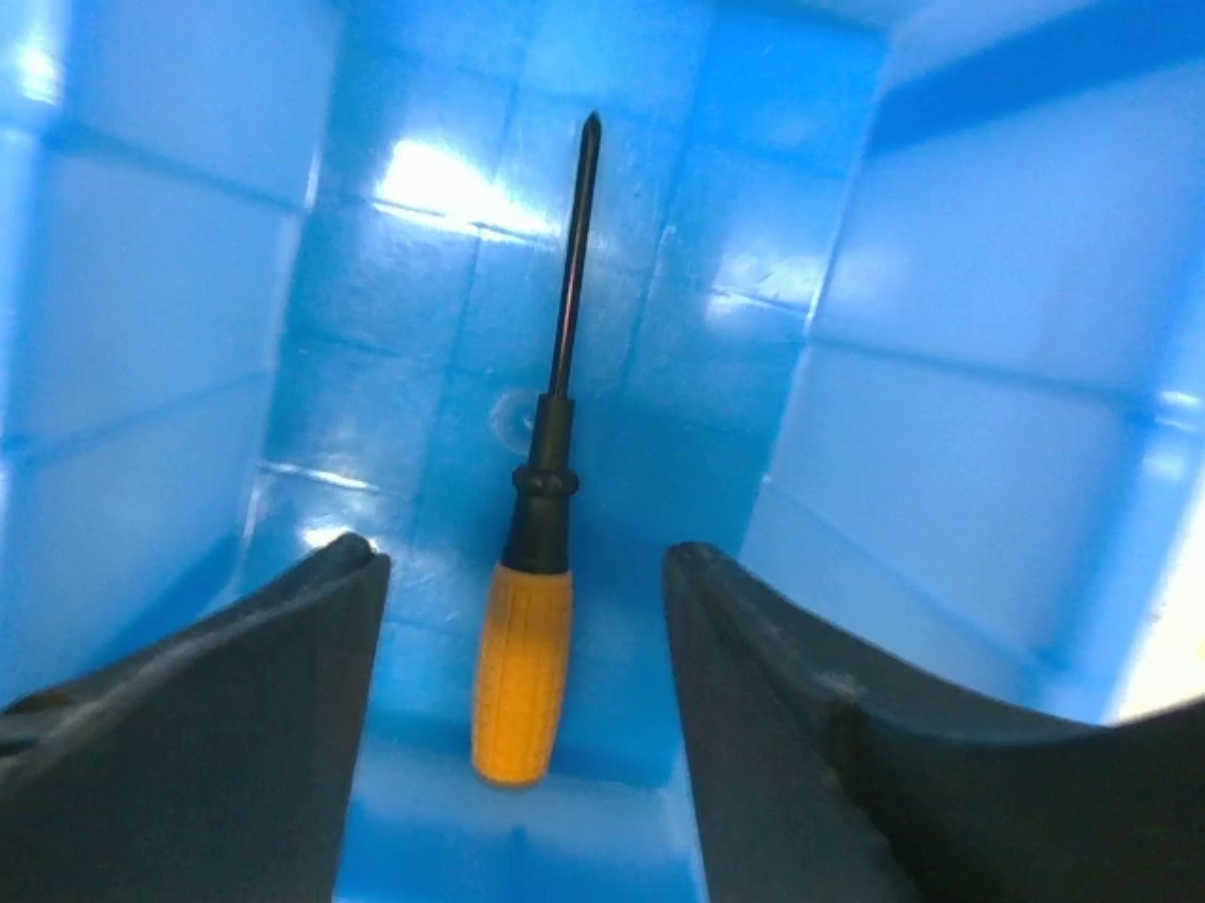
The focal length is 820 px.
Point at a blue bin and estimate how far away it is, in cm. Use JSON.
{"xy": [955, 198], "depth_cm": 15.5}
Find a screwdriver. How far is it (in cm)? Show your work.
Location: (522, 663)
Opposite edges: (509, 786), (582, 129)
Span in the image = sqrt((582 - 509)^2 + (786 - 129)^2) = 661 px
Actual span ≈ 15.9 cm
Depth = focal length * actual span / span in the image = 820 * 15.9 / 661 = 19.7 cm
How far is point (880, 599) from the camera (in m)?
0.152
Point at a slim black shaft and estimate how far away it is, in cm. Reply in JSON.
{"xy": [594, 126], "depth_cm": 19.0}
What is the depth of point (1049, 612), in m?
0.113
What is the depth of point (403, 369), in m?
0.201
